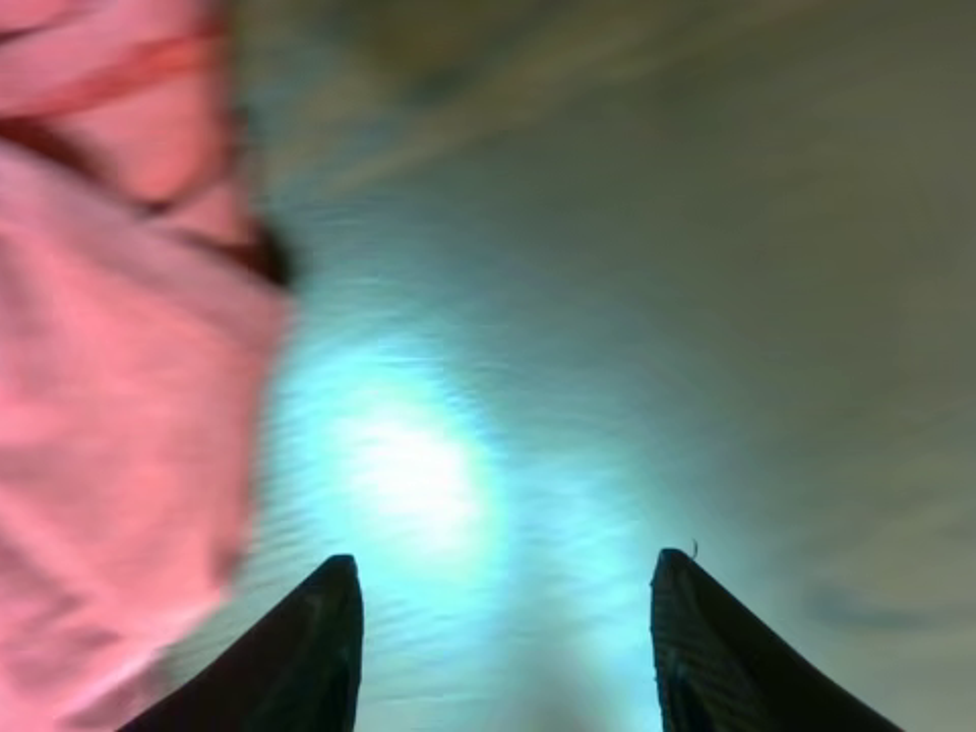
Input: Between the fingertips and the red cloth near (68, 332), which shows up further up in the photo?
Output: The red cloth near (68, 332)
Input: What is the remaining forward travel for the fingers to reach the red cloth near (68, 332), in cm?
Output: Approximately 8.8 centimetres
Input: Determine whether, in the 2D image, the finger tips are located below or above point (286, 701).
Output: Above
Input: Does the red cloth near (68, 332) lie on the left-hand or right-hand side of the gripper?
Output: Left
